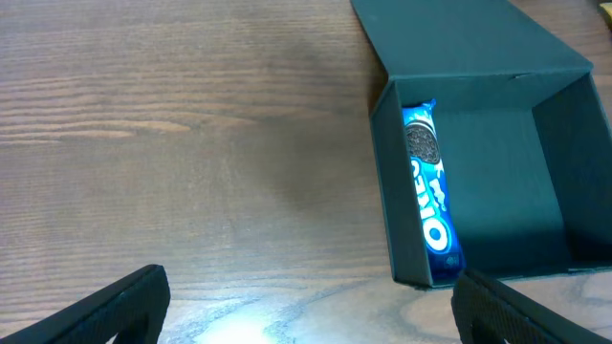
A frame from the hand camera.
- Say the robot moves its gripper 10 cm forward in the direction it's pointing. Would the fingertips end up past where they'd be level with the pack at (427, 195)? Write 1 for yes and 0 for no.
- 0
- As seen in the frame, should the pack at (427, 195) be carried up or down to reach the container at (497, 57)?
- up
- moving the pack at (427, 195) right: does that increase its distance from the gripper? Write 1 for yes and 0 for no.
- 1
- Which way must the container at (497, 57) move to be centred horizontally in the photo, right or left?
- left
